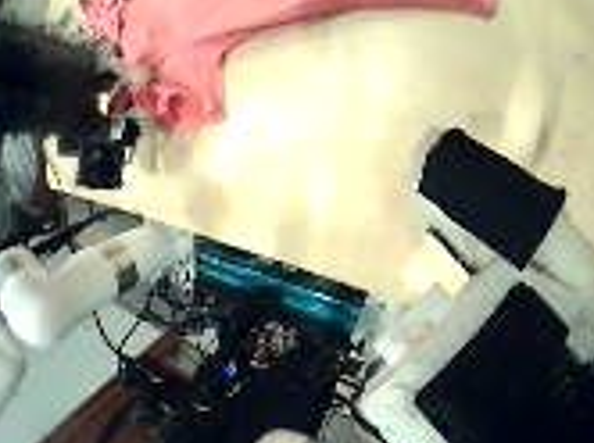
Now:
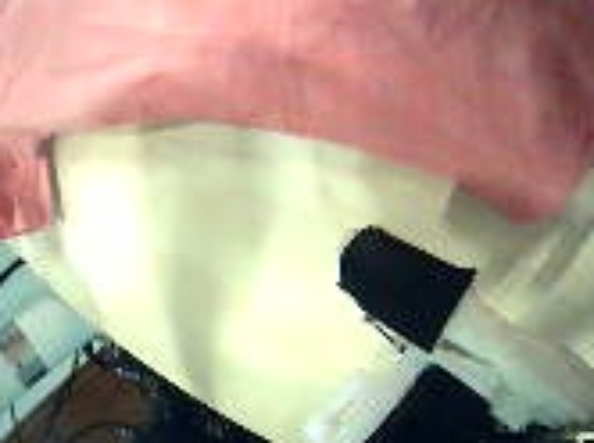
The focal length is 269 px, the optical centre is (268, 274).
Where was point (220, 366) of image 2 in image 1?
[307, 205]
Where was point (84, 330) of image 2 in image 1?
[170, 251]
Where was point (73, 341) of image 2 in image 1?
[161, 257]
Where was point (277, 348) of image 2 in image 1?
[348, 166]
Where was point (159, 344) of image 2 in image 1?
[256, 212]
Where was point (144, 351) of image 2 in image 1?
[239, 230]
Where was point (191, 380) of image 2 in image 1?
[280, 239]
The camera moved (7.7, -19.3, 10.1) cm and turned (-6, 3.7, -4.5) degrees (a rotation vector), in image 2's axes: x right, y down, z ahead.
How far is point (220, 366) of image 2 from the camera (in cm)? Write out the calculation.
Same point in image 1: (307, 205)
Lens distortion: small
Without the rotation = (307, 205) rotated by (6, -3.7, 4.5) degrees = (297, 177)
Shift in y = 177 - 366 = -189 px
Pixels from centre = 177 - 274 = -97 px
Depth = (focal length × move down - pixels from centre × move ahead) / shift = (269 × (-19.3) - (-97) × 10.1) / (-189) = (-5191.7 - (-979.7)) / (-189) = -4212 / (-189) = 22.3 cm
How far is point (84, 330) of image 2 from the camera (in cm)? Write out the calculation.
Same point in image 1: (170, 251)
Lens distortion: too large to triangulate
Depth ≈ 35.8 cm
